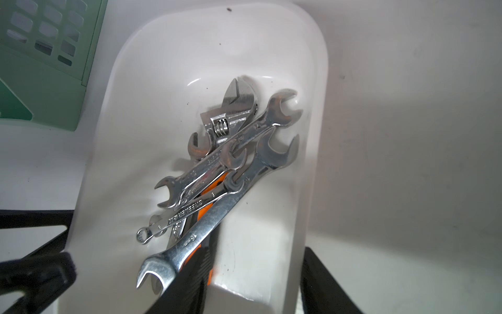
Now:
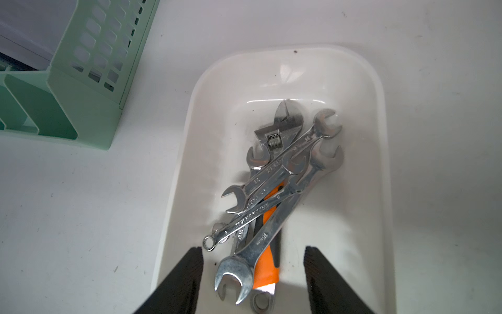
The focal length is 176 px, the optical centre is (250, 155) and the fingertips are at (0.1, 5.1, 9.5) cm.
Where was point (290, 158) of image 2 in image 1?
[231, 150]
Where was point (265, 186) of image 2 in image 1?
[202, 180]
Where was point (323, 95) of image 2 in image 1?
[282, 71]
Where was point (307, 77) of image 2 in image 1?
[257, 46]
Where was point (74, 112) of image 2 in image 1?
[24, 90]
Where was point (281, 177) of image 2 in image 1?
[220, 171]
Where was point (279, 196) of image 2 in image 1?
[214, 193]
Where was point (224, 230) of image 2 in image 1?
[158, 224]
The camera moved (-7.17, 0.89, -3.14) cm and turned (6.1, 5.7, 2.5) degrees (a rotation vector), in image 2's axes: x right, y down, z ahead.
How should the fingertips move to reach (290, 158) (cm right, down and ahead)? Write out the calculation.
In image 1: (231, 150)
Lens distortion: small
Without the rotation = (231, 150) rotated by (-6.1, -5.7, -2.5) degrees = (213, 170)
Disparity in x = 213 - 290 = -77 px
Pixels from centre = 213 - 250 = -37 px
Depth = (focal length · move right - pixels from centre · move ahead) / disparity = (176 · (-7.17) - (-37) · (-3.14)) / (-77) = (-1261.92 - 116.18) / (-77) = -1378.1 / (-77) = 17.9 cm
Right of the camera = (x - centre x) · depth / focal length = (290 - 250) · 17.9 / 176 = 4.1 cm
Down from the camera = (y - centre y) · depth / focal length = (158 - 155) · 17.9 / 176 = 0.3 cm
From the fingertips = (right, down, depth) - fingertips = (4.1, 0.3, 17.9) - (0.1, 5.1, 9.5) = (4.0, -4.8, 8.4) cm
Would the fingertips close on that exact spot? no
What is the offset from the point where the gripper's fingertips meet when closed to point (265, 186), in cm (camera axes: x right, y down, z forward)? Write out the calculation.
In image 1: (202, 180)
Lens distortion: small
Without the rotation = (202, 180) rotated by (-6.1, -5.7, -2.5) degrees = (183, 203)
Disparity in x = 183 - 265 = -82 px
Pixels from centre = 183 - 250 = -67 px
Depth = (focal length · move right - pixels from centre · move ahead) / disparity = (176 · (-7.17) - (-67) · (-3.14)) / (-82) = (-1261.92 - 210.38) / (-82) = -1472.3 / (-82) = 18.0 cm
Right of the camera ≈ 1.5 cm
Down from the camera ≈ 3.0 cm
From the fingertips = (right, down, depth) - fingertips = (1.5, 3.0, 18.0) - (0.1, 5.1, 9.5) = (1.4, -2.1, 8.5) cm
Would the fingertips close on that exact spot? no
